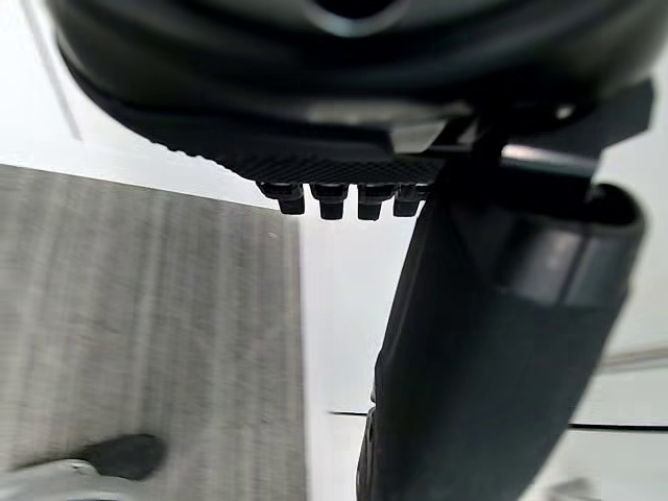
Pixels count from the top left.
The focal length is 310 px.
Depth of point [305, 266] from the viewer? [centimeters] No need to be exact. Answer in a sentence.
Point [305, 266] has a depth from the camera of 65 centimeters.
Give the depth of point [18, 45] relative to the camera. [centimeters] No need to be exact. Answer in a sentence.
Point [18, 45] is at a depth of 35 centimeters.
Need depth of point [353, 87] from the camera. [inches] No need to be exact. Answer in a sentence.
Point [353, 87] has a depth from the camera of 2 inches.
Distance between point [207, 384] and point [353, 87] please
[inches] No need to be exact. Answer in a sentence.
The segment joining point [207, 384] and point [353, 87] has a length of 23 inches.
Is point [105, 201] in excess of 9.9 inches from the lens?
yes
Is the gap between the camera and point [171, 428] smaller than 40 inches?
yes
